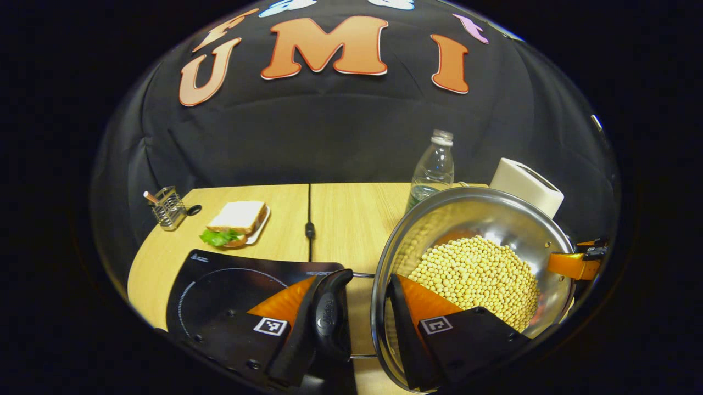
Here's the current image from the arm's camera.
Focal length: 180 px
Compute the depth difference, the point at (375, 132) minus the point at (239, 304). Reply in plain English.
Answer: Around 302 mm deeper.
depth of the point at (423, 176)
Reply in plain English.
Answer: I'd estimate 239 mm.
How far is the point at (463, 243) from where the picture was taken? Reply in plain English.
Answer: Looks like 189 mm.
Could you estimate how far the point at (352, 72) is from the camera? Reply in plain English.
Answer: 338 mm from the camera.
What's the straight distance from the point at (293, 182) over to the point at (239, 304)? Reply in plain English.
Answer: About 456 mm.
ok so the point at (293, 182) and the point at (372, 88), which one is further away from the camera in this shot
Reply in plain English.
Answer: The point at (293, 182), by depth.
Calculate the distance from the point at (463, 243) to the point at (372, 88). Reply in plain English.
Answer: ~449 mm
